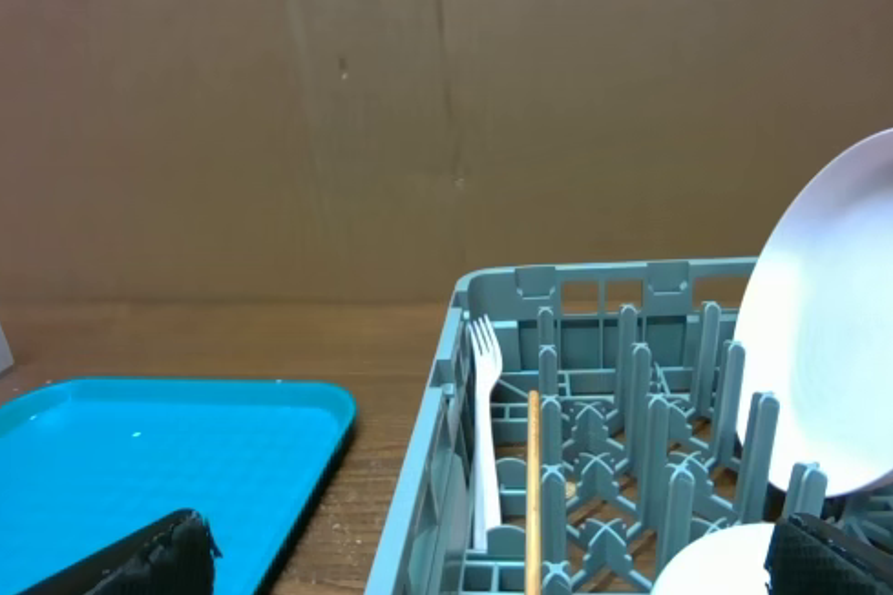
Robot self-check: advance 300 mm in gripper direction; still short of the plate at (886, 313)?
no
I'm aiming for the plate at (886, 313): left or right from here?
Right.
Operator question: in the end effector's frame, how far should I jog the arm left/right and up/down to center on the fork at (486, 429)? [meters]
Move the gripper 0.003 m left and 0.133 m down.
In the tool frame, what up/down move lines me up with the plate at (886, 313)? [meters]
The gripper should go 0.044 m down.
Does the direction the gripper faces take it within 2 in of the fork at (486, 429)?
no
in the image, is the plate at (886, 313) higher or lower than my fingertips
In the image, the plate at (886, 313) appears higher than the fingertips.
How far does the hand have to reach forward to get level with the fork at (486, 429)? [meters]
0.227 m more.
